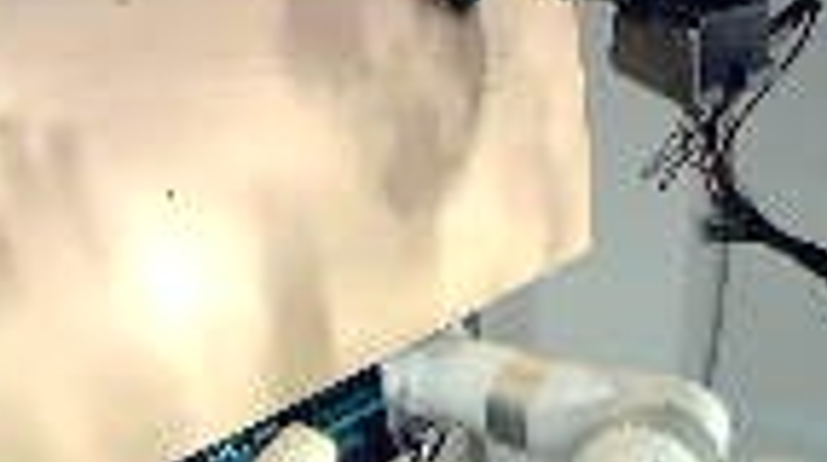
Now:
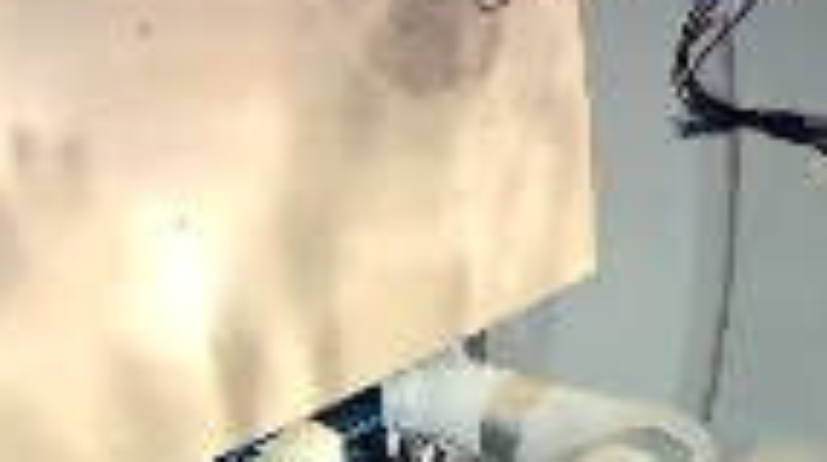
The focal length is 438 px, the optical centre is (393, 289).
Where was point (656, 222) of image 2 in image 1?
[652, 206]
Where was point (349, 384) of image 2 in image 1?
[349, 367]
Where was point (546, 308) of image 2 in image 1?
[543, 283]
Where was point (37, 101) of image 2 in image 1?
[24, 92]
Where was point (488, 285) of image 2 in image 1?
[485, 271]
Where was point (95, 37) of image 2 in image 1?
[80, 22]
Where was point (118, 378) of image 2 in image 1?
[110, 371]
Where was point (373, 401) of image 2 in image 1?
[373, 383]
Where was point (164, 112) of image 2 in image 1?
[152, 97]
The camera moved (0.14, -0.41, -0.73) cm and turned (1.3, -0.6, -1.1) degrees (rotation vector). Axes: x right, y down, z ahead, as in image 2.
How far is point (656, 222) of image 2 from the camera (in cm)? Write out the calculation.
In image 1: (652, 206)
Lens distortion: too large to triangulate
Depth ≈ 101.1 cm
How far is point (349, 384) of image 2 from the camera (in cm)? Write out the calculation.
In image 1: (349, 367)
Lens distortion: small
Corrected for the turn = (349, 367) rotated by (-1.3, 0.6, 1.1) degrees = (352, 376)
Parallax in y = 376 - 384 = -8 px, too small to triangulate
Depth ≈ 39.2 cm
